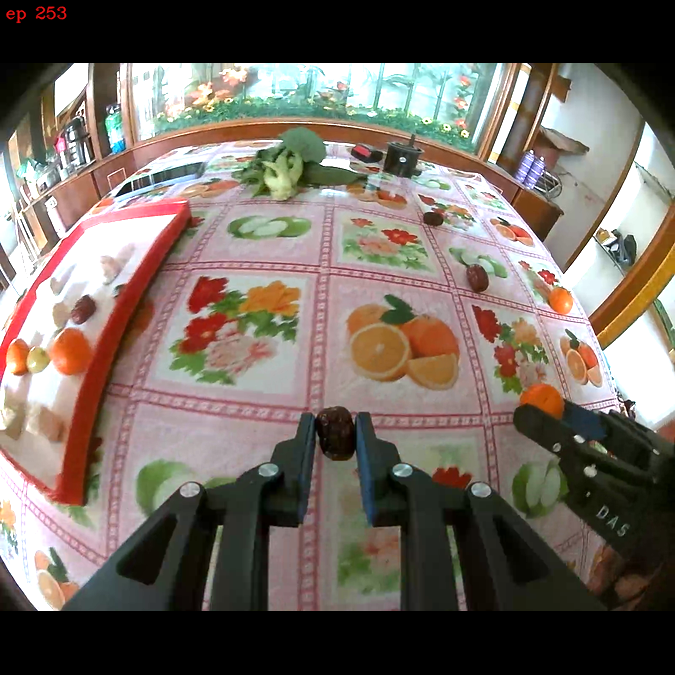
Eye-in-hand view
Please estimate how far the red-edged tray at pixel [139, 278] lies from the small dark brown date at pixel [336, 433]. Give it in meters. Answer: I'd say 0.183 m.
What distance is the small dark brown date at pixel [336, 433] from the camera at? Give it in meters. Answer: The depth is 0.112 m.
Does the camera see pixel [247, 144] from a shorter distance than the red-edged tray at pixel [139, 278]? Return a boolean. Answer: False
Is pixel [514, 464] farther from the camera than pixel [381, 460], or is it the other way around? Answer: The more distant is pixel [514, 464].
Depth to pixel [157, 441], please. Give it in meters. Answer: Looks like 0.121 m.
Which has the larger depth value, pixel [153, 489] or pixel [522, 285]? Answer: It would be pixel [522, 285].
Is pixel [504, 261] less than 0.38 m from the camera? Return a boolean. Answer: True
